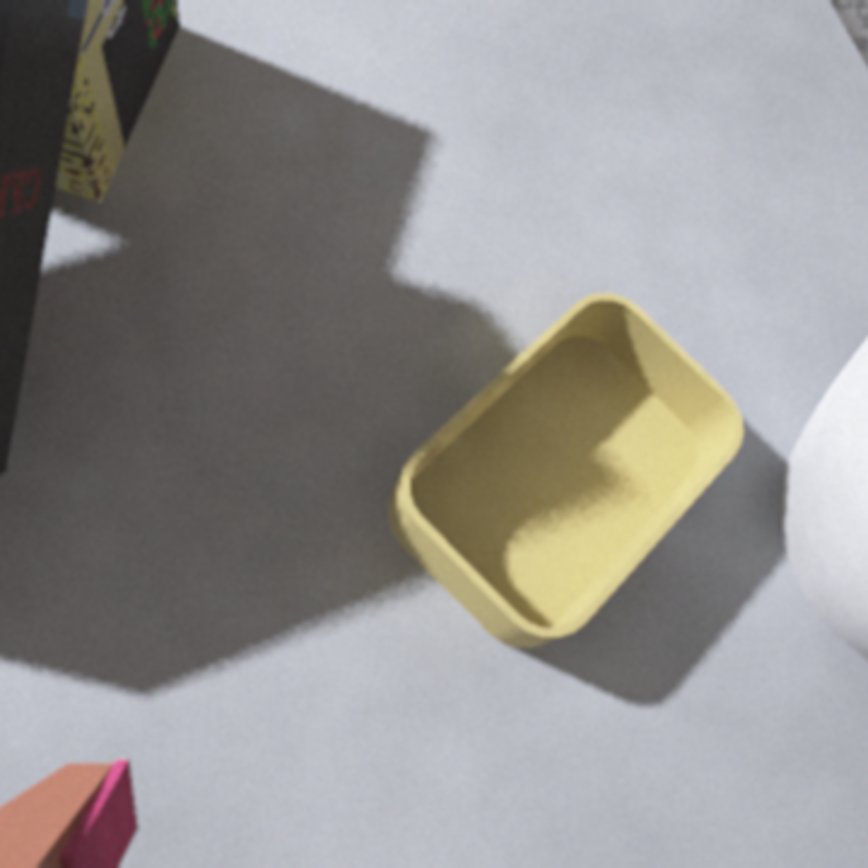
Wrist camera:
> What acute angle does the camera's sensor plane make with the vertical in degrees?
70 deg
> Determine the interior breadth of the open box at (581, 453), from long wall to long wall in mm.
49 millimeters
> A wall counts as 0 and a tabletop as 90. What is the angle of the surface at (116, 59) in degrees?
0 deg
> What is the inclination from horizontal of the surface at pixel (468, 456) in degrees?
0 deg
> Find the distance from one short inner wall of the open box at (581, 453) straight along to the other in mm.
75 millimeters
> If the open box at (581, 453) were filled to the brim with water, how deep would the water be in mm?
22 millimeters
